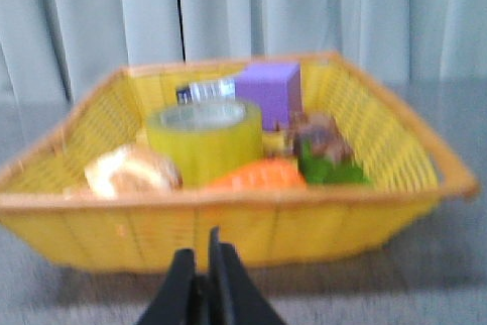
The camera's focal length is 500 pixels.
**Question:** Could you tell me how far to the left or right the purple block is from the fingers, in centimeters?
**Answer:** right 7 centimeters

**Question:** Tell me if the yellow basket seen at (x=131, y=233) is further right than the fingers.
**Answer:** no

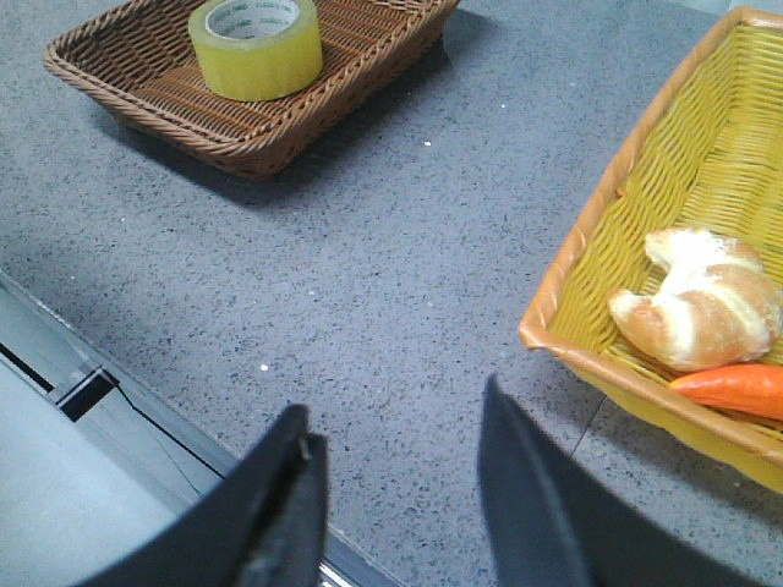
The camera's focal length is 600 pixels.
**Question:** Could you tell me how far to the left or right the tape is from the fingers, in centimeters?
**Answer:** left 11 centimeters

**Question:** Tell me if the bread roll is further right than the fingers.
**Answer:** yes

